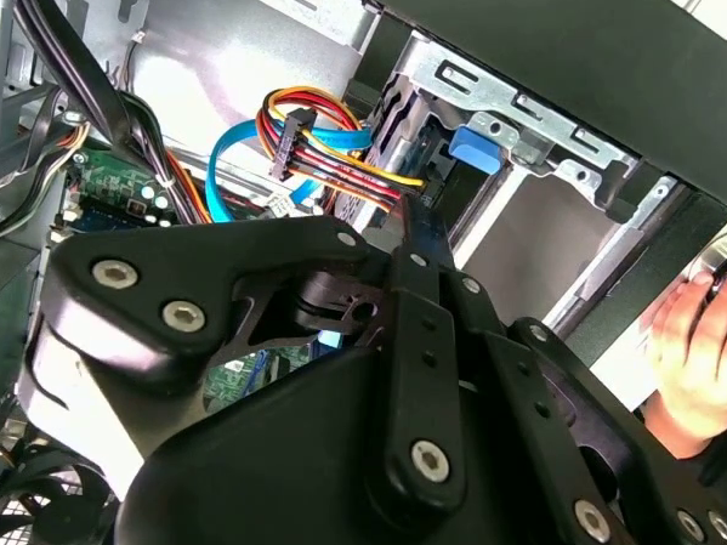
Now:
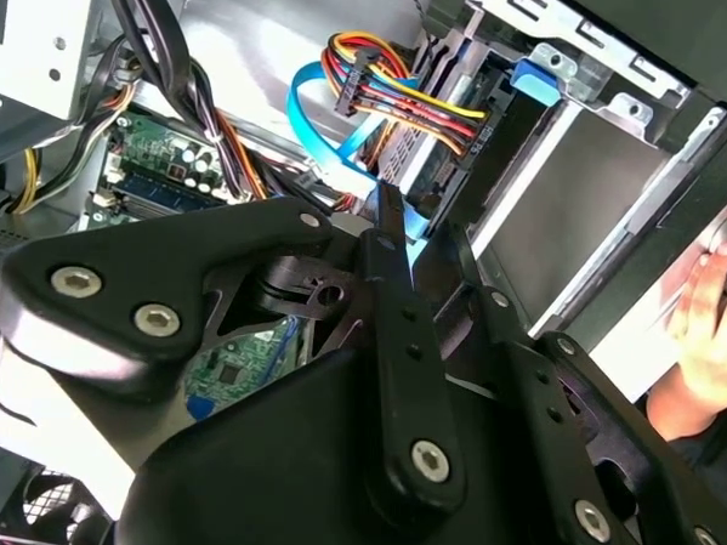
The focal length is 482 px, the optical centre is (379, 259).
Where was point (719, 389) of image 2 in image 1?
[697, 417]
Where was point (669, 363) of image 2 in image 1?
[651, 390]
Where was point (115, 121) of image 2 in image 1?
[71, 158]
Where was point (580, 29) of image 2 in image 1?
[516, 102]
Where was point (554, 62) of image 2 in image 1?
[493, 130]
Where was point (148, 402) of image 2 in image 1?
on the gripper
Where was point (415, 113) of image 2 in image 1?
[351, 181]
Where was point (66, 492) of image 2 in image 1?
[25, 534]
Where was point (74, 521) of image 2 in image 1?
out of view
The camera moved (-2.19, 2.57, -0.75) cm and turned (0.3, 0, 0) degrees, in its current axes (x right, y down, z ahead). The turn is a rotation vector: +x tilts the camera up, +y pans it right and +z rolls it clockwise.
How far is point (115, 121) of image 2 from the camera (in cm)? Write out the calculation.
Match in image 1: (71, 158)
Lens distortion: small
With the camera's turn undone = (71, 158) rotated by (-0.3, 0, 0) degrees = (71, 161)
Disparity in x = 71 - 115 = -44 px
Pixels from centre = 71 - 379 = -308 px
Depth = (focal length · move right - pixels from centre · move ahead) / disparity = (482 · (-2.19) - (-308) · (-0.75)) / (-44) = (-1055.58 - 231) / (-44) = -1286.58 / (-44) = 29.2 cm
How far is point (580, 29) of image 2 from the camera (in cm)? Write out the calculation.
Match in image 1: (516, 102)
Lens distortion: small
With the camera's turn undone = (516, 102) rotated by (-0.3, 0, 0) degrees = (516, 105)
Disparity in y = 105 - 29 = 76 px
Pixels from centre = 105 - 259 = -154 px
Depth = (focal length · move down - pixels from centre · move ahead) / disparity = (482 · 2.57 - (-154) · (-0.75)) / 76 = (1238.74 - 115.5) / 76 = 1123.24 / 76 = 14.8 cm
